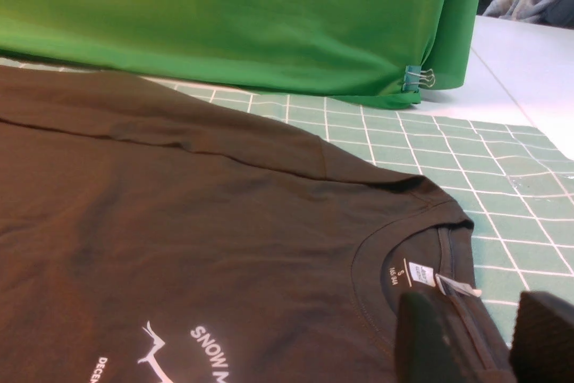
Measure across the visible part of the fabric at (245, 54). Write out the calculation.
Physical span ≈ 59.7 cm
Edge pixels: (4, 54), (468, 54)
Span in pixels = 468 - 4 = 464 px
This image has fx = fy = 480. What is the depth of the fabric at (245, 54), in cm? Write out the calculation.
Depth = focal length × physical span / span in pixels = 480 × 59.7 / 464 = 61.8 cm
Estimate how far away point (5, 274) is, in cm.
32.1
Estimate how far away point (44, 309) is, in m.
0.303
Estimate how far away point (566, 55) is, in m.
1.013
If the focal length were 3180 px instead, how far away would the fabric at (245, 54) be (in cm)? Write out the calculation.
Depth = focal length × physical span / span in pixels = 3180 × 59.7 / 464 = 409.2 cm
